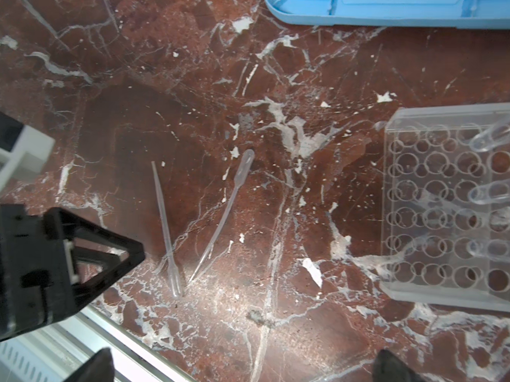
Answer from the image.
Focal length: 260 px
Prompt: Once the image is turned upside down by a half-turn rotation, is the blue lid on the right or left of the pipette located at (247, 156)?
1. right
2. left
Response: 2

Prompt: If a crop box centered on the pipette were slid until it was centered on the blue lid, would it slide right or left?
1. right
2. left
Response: 1

